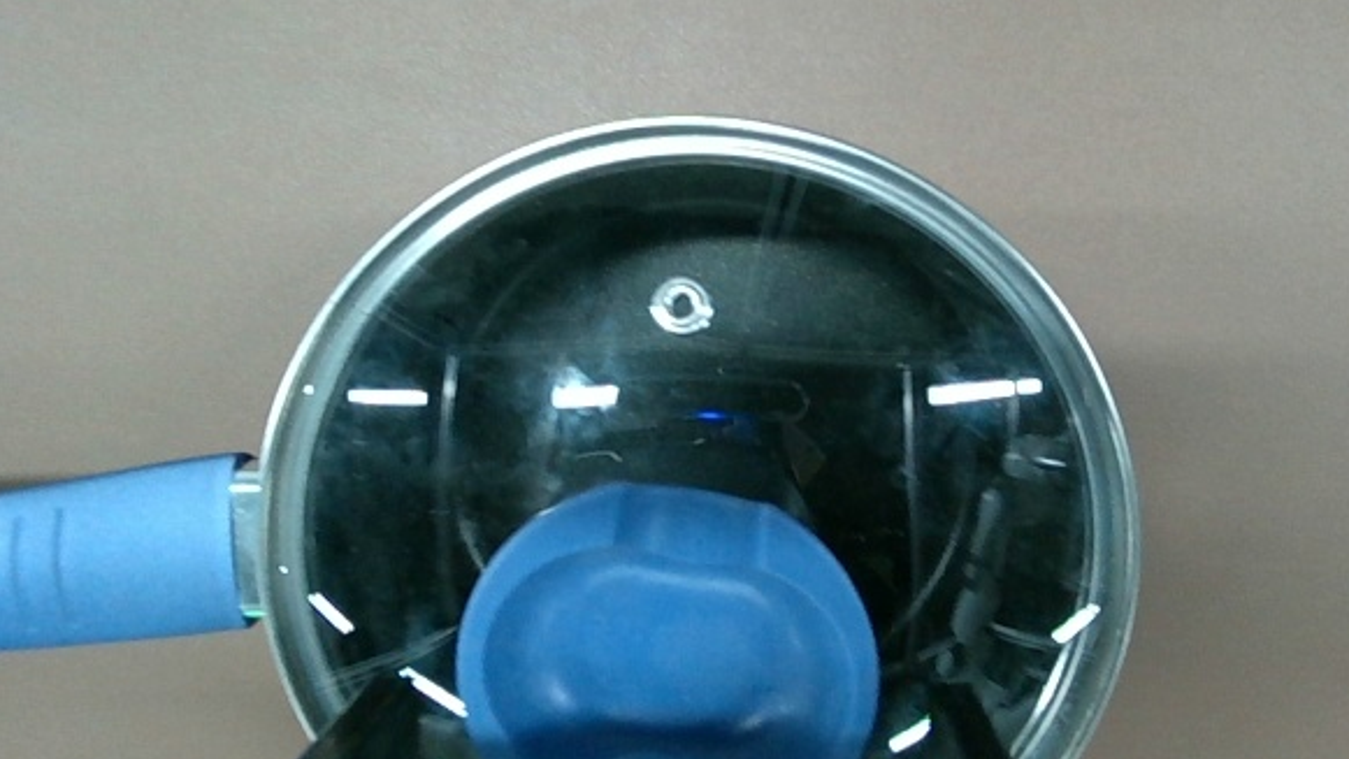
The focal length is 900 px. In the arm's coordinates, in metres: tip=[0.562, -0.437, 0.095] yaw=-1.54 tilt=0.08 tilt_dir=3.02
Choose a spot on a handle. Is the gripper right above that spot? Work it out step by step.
Handle: pixel (107, 558)
Where the gripper would land: (675, 700)
Error right in the picture ~ -0.124 m
Error up in the picture ~ 0.017 m
Picture right, in the arm's axes = (cos(yaw), sin(yaw)) = (cos(-1.54), sin(-1.54)) = (0.031, -1.000)
Picture up, in the arm's axes = (-sin(yaw), cos(yaw)) = (1.000, 0.031)
Move = error right * picture right + error up * picture up = -0.124 * (0.031, -1.000) + 0.017 * (1.000, 0.031) = (0.013, 0.125) m
New position = tip + move = (0.562, -0.437) + (0.013, 0.125) = (0.575, -0.312) m
Distance to move = sqrt(0.013**2 + 0.125**2) = 0.126 m
Lined up (within 0.02 m)? 0.126 >= 0.02, so no
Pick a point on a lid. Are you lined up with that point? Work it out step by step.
Lid: pixel (707, 305)
Where the gripper would land: (675, 700)
Error right in the picture ~ 0.006 m
Error up in the picture ~ 0.070 m
Picture right, in the arm's axes = (cos(yaw), sin(yaw)) = (cos(-1.54), sin(-1.54)) = (0.031, -1.000)
Picture up, in the arm's axes = (-sin(yaw), cos(yaw)) = (1.000, 0.031)
Move = error right * picture right + error up * picture up = 0.006 * (0.031, -1.000) + 0.070 * (1.000, 0.031) = (0.070, -0.004) m
New position = tip + move = (0.562, -0.437) + (0.070, -0.004) = (0.632, -0.441) m
Distance to move = sqrt(0.070**2 + (-0.004)**2) = 0.070 m
Lined up (within 0.02 m)? 0.070 >= 0.02, so no
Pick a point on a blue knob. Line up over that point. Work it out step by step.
Blue knob: pixel (669, 664)
Where the gripper would land: (675, 700)
Error right in the picture ~ 0.002 m
Error up in the picture ~ 0.023 m
Picture right, in the arm's axes = (cos(yaw), sin(yaw)) = (cos(-1.54), sin(-1.54)) = (0.031, -1.000)
Picture up, in the arm's axes = (-sin(yaw), cos(yaw)) = (1.000, 0.031)
Move = error right * picture right + error up * picture up = 0.002 * (0.031, -1.000) + 0.023 * (1.000, 0.031) = (0.023, -0.001) m
New position = tip + move = (0.562, -0.437) + (0.023, -0.001) = (0.585, -0.438) m
Distance to move = sqrt(0.023**2 + (-0.001)**2) = 0.023 m
Lined up to begin with (within 0.02 m)? 0.023 >= 0.02, so no
